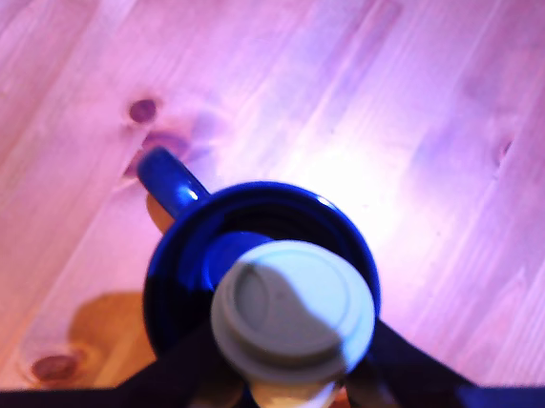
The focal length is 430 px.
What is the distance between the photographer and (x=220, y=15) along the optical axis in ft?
0.846

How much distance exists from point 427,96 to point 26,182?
0.769 feet

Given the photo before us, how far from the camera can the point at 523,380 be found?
0.240 metres

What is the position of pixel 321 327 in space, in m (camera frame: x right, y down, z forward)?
(0.009, 0.023, 0.082)

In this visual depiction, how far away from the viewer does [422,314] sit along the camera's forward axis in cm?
24.2

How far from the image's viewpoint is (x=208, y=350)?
0.095m

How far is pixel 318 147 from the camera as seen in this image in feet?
0.824

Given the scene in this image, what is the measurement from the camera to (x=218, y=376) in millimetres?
94

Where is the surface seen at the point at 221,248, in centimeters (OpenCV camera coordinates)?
(-2.7, 2.4, 23.3)

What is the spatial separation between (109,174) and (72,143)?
28 millimetres

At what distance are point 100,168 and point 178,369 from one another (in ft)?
0.606

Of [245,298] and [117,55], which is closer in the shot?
[245,298]

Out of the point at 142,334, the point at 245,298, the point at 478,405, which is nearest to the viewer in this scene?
the point at 478,405

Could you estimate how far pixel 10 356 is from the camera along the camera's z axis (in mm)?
233

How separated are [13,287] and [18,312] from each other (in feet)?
0.045

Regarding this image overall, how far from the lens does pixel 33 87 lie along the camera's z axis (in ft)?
0.819

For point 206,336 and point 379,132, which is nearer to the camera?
point 206,336

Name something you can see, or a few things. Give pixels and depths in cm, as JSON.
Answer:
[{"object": "capsule", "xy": [293, 312], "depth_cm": 8.4}, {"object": "cup", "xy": [179, 262], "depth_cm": 16.8}, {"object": "table", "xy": [393, 91], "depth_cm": 25.6}]
